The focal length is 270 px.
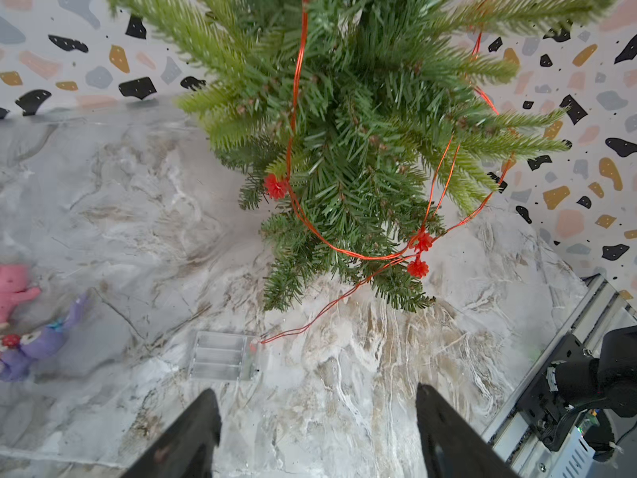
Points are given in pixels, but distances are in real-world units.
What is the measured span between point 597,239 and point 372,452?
0.647 m

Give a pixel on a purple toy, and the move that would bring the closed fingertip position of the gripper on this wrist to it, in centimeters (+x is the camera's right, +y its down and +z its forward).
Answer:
(20, 351), offset (-29.5, 5.0, 16.9)

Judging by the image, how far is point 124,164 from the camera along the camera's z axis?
42.7 centimetres

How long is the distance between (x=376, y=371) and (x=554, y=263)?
0.488 meters

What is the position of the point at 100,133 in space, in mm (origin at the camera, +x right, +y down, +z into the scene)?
(-353, -160, 443)

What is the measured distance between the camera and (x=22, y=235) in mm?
342

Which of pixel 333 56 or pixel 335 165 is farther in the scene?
pixel 335 165

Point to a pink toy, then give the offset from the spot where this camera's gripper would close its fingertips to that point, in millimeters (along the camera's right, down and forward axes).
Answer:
(4,296), offset (-337, 4, 194)

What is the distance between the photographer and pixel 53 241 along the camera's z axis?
0.348 metres

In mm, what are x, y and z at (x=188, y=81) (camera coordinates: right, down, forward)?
(-261, -294, 549)

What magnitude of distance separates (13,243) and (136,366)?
8.54 inches

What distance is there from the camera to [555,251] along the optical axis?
2.117 feet

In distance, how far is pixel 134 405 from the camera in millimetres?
287

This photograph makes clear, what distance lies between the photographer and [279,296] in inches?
7.61

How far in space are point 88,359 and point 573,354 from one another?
72.4 cm

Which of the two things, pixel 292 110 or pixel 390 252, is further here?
pixel 390 252

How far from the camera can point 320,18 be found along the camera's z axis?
147 mm

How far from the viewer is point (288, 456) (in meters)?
0.298

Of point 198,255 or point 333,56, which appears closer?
point 333,56
